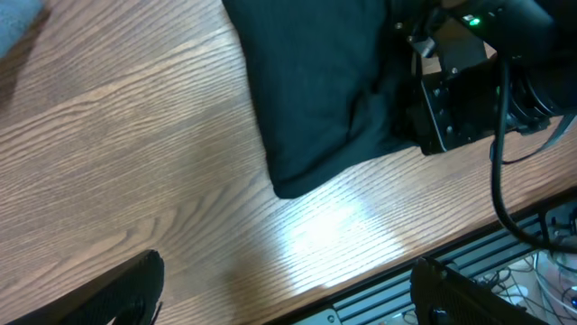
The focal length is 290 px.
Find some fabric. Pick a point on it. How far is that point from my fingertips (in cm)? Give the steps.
Where the fingertips would meet: pixel (286, 267), depth ≈ 9.5 cm
Fabric: pixel (327, 57), depth ≈ 32.2 cm
Ahead = object depth - fingertip depth = 32.2 - 9.5 = 22.7 cm
Right of the fingertips ≈ 4.3 cm
Down from the fingertips ≈ -15.0 cm
Total distance = √(ahead² + right² + down²) = √(22.7² + 4.3² + (-15.0)²) = 27.5 cm
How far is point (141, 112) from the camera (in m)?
0.329
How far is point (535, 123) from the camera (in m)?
0.203
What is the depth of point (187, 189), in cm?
35.5
